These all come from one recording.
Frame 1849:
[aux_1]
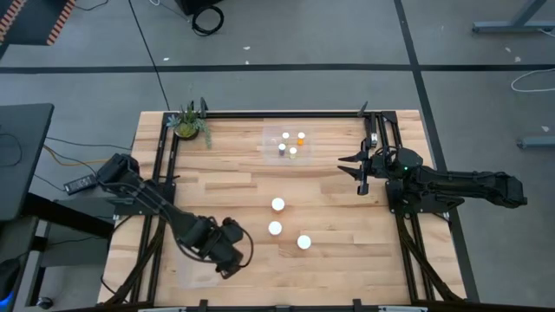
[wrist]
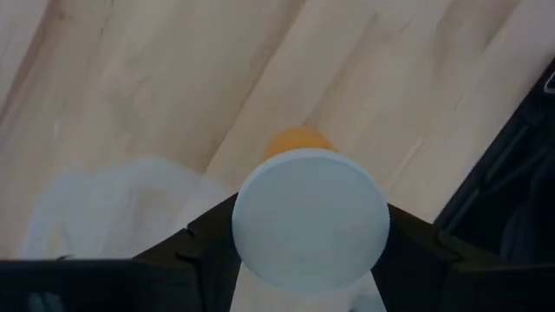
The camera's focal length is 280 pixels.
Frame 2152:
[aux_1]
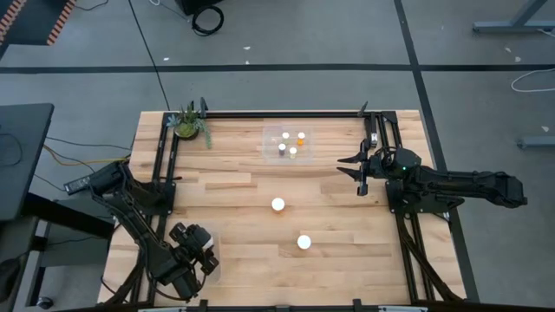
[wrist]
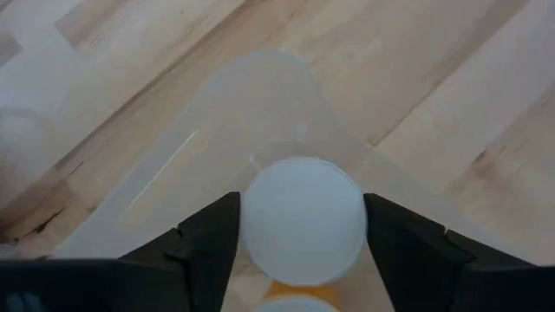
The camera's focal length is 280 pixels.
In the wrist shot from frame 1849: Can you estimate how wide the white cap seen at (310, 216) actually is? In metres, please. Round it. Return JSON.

{"answer_m": 0.04}

